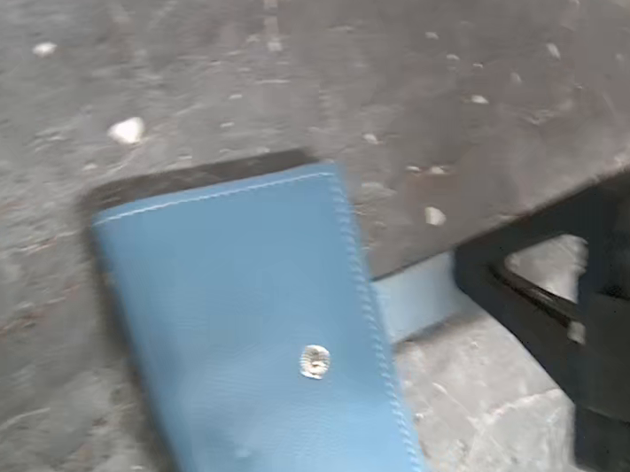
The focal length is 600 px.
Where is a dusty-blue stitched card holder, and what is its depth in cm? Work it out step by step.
Location: (237, 275)
Endpoints: (157, 419), (388, 345)
Size in pixels = √((388 - 157)² + (419 - 345)²) = 243 px
Physical size ≈ 7.2 cm
Depth = focal length · physical size / size in pixels = 600 · 7.2 / 243 = 17.8 cm
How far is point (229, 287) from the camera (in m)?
0.163
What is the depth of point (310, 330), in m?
0.175
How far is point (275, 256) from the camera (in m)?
0.171
